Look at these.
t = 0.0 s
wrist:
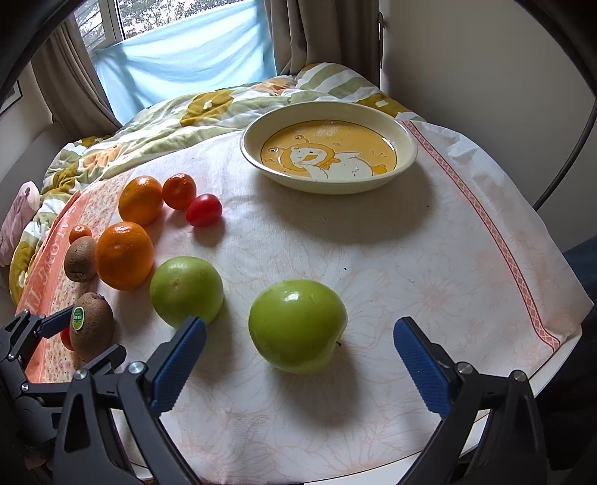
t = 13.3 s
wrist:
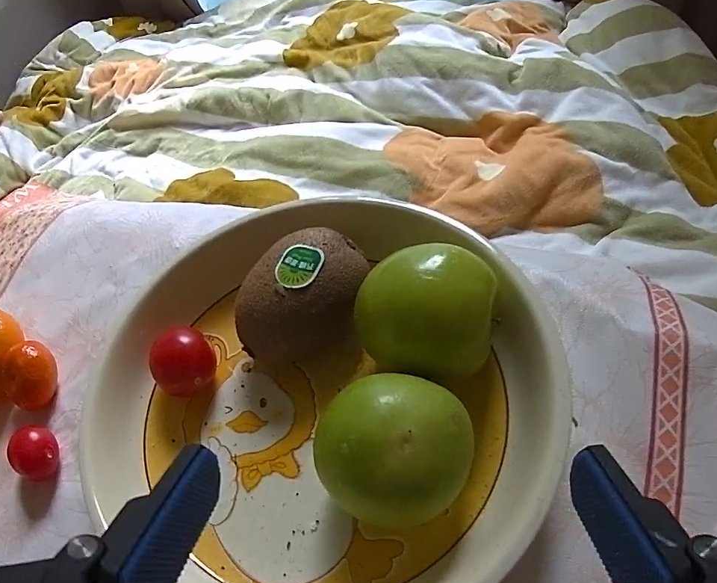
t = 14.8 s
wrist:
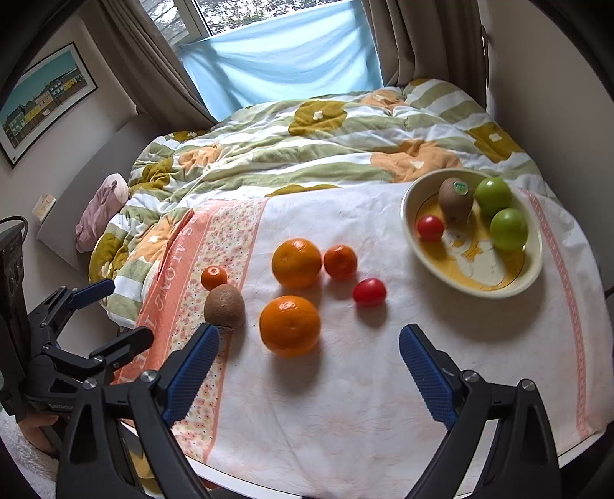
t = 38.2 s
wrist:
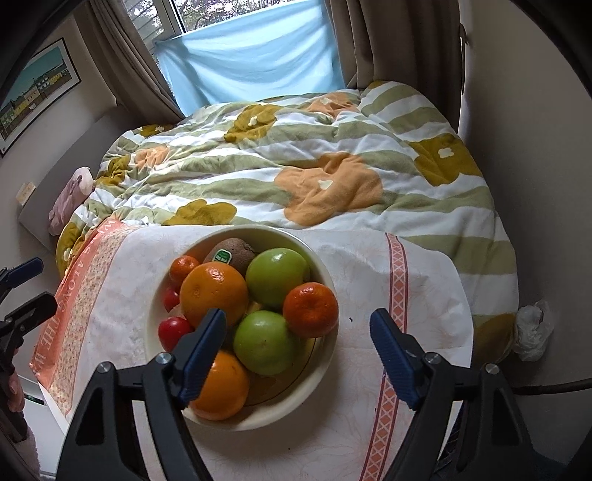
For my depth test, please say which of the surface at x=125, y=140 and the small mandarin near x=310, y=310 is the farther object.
The surface at x=125, y=140 is more distant.
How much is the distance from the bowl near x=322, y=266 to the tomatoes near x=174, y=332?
Roughly 13.0 cm in a straight line.
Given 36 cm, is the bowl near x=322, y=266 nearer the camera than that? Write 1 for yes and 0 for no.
1
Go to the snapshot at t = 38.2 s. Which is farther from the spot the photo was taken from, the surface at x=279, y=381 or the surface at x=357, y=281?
The surface at x=357, y=281 is further away.
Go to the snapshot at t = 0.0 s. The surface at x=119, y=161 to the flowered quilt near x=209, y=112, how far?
41.7 cm
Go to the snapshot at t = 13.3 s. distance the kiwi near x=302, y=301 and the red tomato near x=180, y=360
Just about 6.1 cm.
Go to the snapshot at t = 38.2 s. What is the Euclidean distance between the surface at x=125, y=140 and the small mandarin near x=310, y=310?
About 150.2 cm apart.
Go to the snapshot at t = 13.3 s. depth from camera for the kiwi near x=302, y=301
The kiwi near x=302, y=301 sits about 17.8 cm away.
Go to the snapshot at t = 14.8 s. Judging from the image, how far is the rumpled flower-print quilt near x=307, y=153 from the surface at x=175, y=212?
56.2 cm or so.
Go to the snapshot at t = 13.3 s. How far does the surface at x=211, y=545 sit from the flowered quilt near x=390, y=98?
They're about 63.8 cm apart.
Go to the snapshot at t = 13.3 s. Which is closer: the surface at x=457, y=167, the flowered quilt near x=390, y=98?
It's the surface at x=457, y=167.
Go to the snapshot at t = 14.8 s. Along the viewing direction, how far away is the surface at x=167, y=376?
6.8 cm from the camera.
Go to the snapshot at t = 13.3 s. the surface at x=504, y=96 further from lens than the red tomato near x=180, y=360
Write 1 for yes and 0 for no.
1
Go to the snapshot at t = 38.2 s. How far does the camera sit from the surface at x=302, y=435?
The camera is 14.4 cm from the surface at x=302, y=435.
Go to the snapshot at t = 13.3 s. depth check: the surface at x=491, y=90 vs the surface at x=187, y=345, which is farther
I think the surface at x=491, y=90.
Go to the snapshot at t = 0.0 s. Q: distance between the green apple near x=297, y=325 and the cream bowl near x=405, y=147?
Looks like 22.7 cm.
